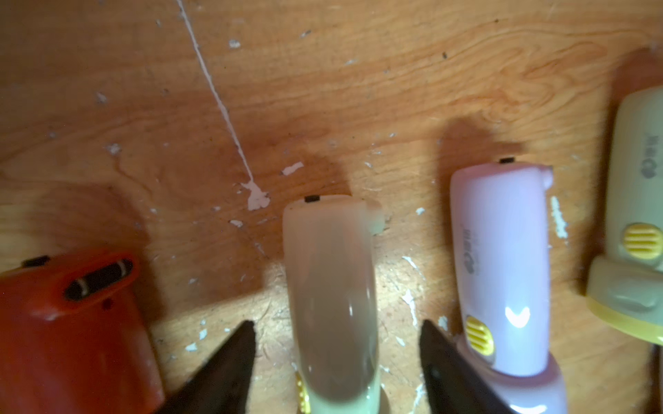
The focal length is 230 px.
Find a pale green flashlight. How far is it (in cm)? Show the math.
Position in the image: (328, 279)
Edges: (289, 307), (376, 304)
Apparent size = sqrt((376 - 289)**2 + (307 - 304)**2) = 87 px
Actual size ~ 3.3 cm
Depth = focal length * actual size / apparent size = 230 * 3.3 / 87 = 8.7 cm
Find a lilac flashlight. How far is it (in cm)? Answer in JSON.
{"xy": [502, 268], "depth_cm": 10.0}
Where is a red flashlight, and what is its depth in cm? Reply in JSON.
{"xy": [72, 323], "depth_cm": 7.2}
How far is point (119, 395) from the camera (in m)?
0.081
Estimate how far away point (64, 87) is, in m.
0.087
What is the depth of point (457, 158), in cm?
12.1
